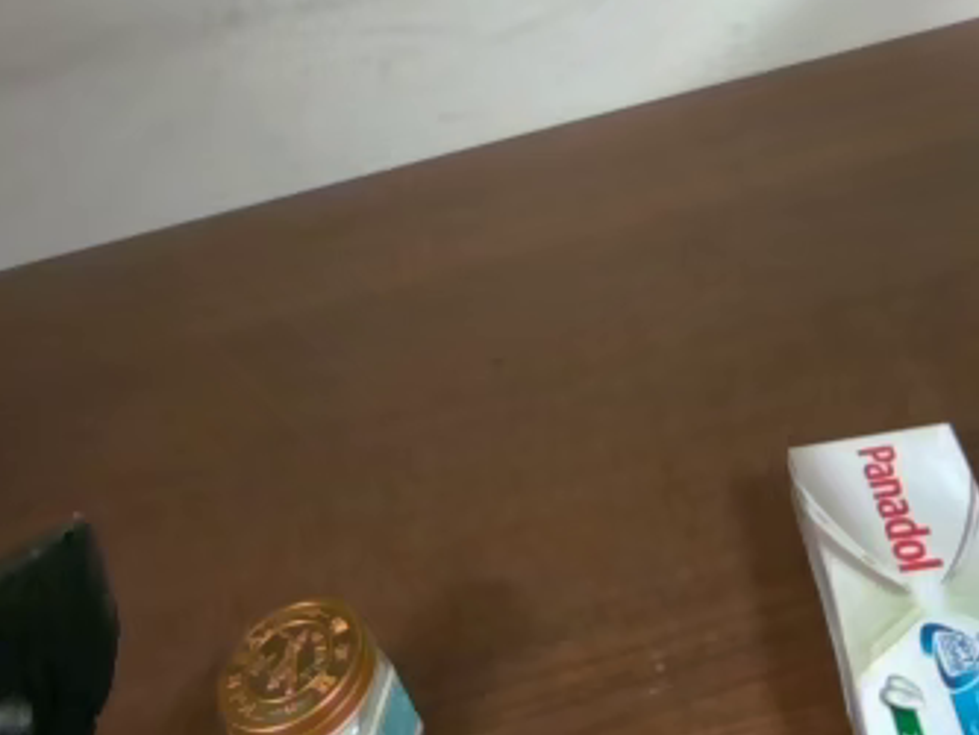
Where the small gold-lidded jar is the reference, is the white Panadol box @ (915, 571) right or left of it in the photo? Return JSON.
Answer: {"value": "right"}
Up or down in the image: which way must the small gold-lidded jar move to reach the white Panadol box @ (915, 571)? Return JSON.
Answer: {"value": "up"}
